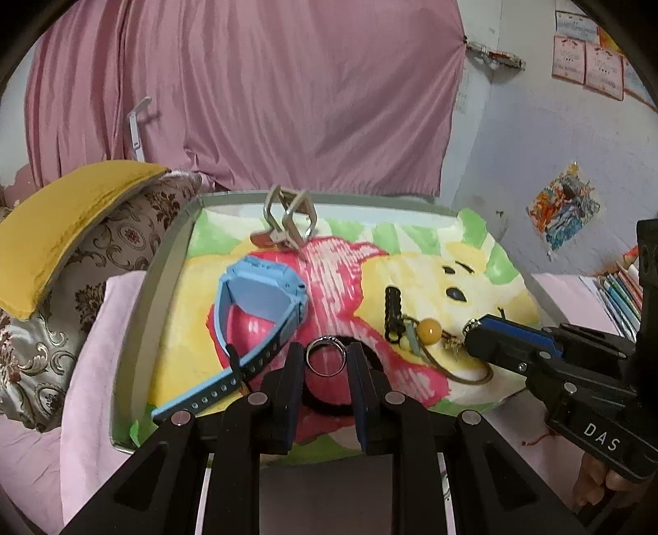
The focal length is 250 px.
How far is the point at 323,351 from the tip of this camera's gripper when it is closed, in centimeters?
2.5

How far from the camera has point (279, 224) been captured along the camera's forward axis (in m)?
0.211

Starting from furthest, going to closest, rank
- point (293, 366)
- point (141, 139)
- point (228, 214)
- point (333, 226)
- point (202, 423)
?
point (141, 139) → point (333, 226) → point (228, 214) → point (293, 366) → point (202, 423)

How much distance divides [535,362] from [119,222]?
671mm

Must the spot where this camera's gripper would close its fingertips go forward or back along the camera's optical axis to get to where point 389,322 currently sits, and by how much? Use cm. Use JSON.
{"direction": "forward", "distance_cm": 4.2}

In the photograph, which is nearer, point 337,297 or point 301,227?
point 337,297

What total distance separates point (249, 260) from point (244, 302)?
0.028 meters

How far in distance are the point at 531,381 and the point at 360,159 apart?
4.036 ft

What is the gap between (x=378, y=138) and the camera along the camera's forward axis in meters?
1.042

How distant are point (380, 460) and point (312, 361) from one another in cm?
7.1

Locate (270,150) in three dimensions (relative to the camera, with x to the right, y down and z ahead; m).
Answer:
(-0.254, -0.635, 1.035)

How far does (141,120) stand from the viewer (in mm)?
740

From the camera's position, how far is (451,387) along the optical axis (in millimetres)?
136

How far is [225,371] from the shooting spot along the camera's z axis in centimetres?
10.4

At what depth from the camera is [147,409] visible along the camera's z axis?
0.097 m

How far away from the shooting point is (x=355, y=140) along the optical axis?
104.4 centimetres

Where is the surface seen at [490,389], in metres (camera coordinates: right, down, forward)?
(0.110, 0.069, 0.133)

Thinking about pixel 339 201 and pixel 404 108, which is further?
pixel 404 108

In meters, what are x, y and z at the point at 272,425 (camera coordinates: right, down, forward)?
(-0.017, 0.044, 0.071)

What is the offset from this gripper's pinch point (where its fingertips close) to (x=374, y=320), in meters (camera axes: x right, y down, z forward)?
(0.036, -0.011, 0.050)

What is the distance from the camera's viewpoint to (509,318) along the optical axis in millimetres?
199

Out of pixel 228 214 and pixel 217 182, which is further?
pixel 217 182

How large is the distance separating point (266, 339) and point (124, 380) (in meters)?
0.079

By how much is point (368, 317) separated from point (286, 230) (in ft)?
0.302

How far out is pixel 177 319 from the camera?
0.153m

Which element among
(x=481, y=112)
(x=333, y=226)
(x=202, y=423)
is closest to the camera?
(x=202, y=423)

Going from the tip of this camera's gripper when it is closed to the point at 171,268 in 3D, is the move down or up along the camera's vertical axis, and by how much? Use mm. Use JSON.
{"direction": "up", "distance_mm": 49}
